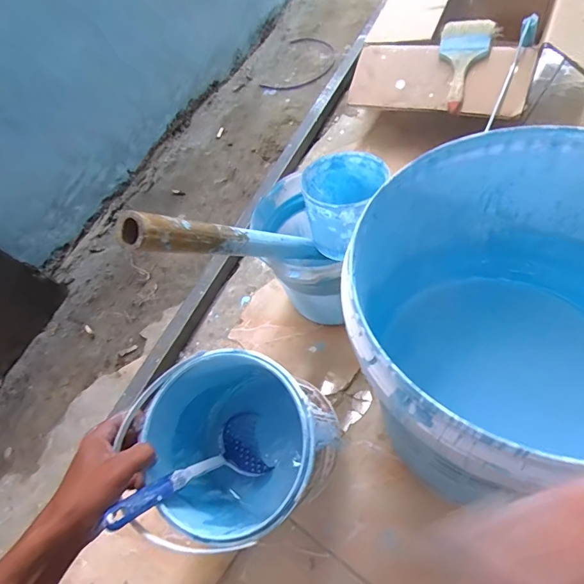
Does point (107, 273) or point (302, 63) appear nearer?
point (107, 273)

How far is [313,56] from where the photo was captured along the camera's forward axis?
1229 mm

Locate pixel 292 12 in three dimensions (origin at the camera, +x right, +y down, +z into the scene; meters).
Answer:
(0.001, -0.942, 1.405)

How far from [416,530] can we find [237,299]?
0.483 metres

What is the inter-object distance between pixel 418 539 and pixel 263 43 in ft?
4.638

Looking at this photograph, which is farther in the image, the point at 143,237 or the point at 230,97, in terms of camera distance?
the point at 230,97

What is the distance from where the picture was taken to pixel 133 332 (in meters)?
0.839

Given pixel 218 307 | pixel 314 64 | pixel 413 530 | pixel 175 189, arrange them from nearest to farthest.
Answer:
pixel 413 530
pixel 218 307
pixel 175 189
pixel 314 64

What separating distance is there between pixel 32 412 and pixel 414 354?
28.85 inches

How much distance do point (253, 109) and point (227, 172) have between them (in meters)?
0.255

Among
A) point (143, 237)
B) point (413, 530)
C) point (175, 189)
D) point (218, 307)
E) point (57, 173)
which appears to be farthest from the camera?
point (175, 189)

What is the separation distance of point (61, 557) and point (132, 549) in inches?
10.49

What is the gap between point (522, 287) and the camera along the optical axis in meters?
0.547

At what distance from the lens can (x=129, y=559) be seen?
0.595 metres

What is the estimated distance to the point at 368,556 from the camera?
21.12 inches

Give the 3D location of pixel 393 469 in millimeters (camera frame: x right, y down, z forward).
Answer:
(142, 247, 582)

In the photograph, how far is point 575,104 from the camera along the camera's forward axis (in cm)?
98.3

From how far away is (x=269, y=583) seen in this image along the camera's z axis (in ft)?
1.795

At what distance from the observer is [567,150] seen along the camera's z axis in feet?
1.295

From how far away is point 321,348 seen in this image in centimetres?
73.0

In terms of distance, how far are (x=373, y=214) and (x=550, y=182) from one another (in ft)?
0.658

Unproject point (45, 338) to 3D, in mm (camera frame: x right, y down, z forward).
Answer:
(-524, 99, 885)
